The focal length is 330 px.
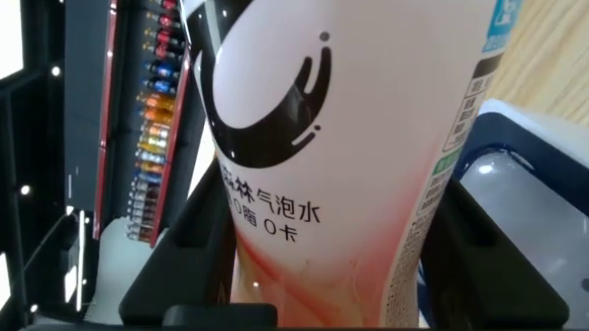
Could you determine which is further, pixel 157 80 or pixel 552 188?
pixel 157 80

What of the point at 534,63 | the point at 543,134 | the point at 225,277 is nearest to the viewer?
the point at 225,277

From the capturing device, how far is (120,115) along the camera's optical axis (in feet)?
6.507

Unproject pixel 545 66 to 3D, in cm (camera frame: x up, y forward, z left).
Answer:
(5.8, 18.7, -14.5)

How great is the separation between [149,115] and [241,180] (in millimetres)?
2099

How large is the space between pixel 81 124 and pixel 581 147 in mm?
2398

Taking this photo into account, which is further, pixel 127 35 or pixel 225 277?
pixel 127 35

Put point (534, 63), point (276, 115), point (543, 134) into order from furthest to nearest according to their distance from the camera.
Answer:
point (534, 63)
point (543, 134)
point (276, 115)

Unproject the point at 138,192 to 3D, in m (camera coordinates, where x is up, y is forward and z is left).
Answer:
(-0.177, 2.202, 1.028)

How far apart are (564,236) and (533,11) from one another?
171mm

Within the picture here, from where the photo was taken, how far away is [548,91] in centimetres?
18.1

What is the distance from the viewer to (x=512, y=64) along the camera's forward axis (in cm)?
20.8

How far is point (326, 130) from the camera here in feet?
0.203

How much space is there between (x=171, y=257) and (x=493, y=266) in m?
0.073

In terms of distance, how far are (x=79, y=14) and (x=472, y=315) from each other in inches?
87.12

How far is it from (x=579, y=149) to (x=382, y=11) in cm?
9.3

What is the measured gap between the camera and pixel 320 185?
6.8cm

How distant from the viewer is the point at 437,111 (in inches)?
2.37

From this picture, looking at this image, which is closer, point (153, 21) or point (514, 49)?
point (514, 49)

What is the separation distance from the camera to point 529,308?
0.064m

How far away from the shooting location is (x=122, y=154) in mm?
2102

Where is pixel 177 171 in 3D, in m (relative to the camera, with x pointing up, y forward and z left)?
(-0.036, 2.137, 0.752)

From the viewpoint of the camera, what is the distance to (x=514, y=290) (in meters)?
0.068
